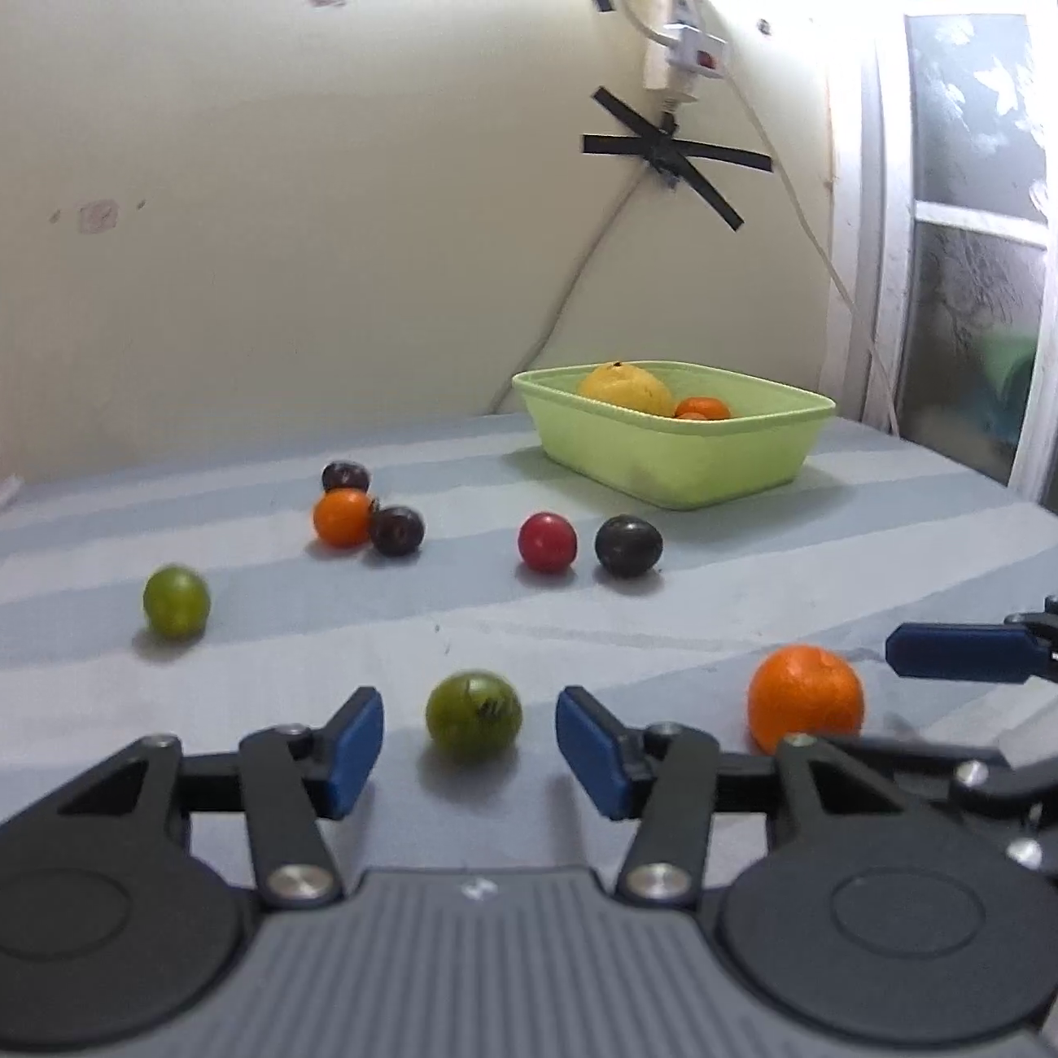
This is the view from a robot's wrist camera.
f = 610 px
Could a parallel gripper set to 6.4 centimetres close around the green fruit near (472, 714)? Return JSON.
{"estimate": true}
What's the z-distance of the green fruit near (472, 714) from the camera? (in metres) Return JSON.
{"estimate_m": 0.156}
